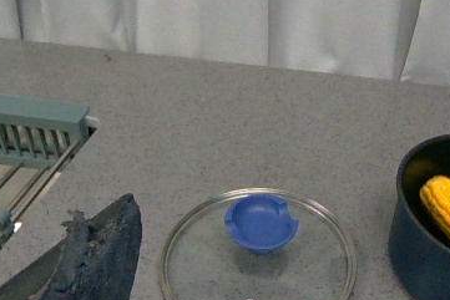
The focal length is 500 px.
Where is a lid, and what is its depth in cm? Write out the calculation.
Position in the image: (258, 267)
Edges: (161, 268), (355, 268)
Apparent size = 355 - 161 = 194 px
Physical size ≈ 16.7 cm
Distance = focal length * physical size / apparent size = 500 * 16.7 / 194 = 43.0 cm
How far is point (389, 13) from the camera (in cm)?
66.5
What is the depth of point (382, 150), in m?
0.590
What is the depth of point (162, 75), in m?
0.704
